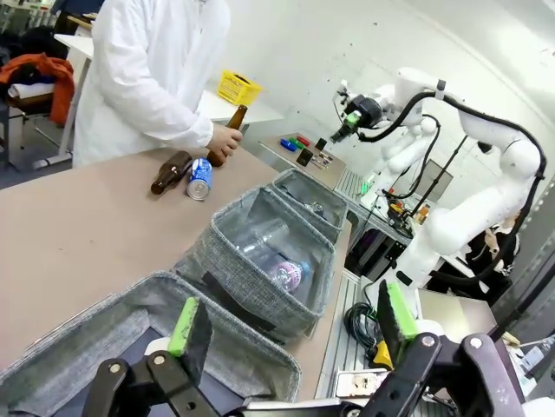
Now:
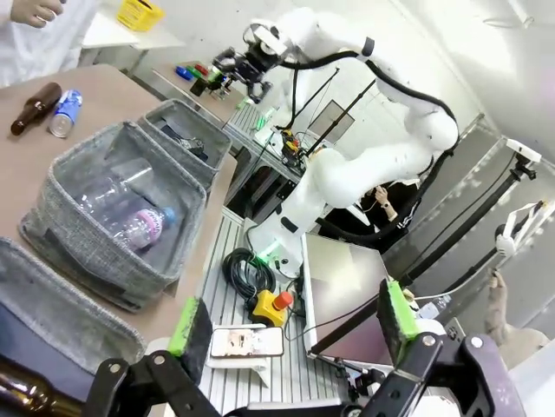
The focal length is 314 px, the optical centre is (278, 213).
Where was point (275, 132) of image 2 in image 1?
[380, 195]
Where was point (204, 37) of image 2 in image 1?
[300, 109]
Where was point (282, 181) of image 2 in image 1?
[388, 243]
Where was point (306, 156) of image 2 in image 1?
[411, 217]
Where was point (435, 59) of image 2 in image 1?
[518, 103]
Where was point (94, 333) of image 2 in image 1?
[247, 361]
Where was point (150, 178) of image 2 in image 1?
[285, 236]
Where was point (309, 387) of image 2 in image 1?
out of view
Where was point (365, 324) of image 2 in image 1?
hidden
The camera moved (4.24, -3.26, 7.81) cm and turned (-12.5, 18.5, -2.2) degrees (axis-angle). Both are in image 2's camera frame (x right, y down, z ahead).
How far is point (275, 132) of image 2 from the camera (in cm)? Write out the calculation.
Match in image 1: (380, 195)
Lens distortion: small
With the camera's turn undone = (380, 195) rotated by (12.5, -18.5, 2.2) degrees = (278, 128)
Disparity in y = 128 - 132 = -4 px, too small to triangulate
Depth by eye ≈ 190.6 cm
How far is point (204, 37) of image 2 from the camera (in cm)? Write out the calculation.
Match in image 1: (300, 109)
Lens distortion: too large to triangulate
Depth by eye ≈ 273.9 cm
